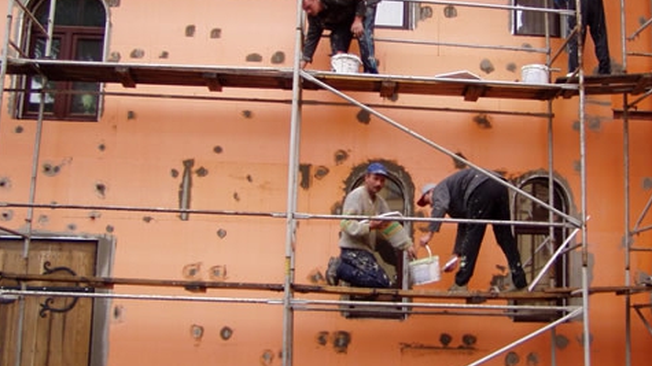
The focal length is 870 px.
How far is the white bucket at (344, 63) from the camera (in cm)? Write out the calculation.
Edges: (330, 63), (361, 63)
Real size ~ 30.2 cm
Size in the image = 361 - 330 = 31 px
Distance from the camera = focal length * real size / size in the image = 870 * 30.2 / 31 = 847.5 cm
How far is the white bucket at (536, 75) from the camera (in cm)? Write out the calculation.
Edges: (520, 74), (549, 74)
Real size ~ 28.9 cm
Size in the image = 549 - 520 = 29 px
Distance from the camera = focal length * real size / size in the image = 870 * 28.9 / 29 = 867.0 cm
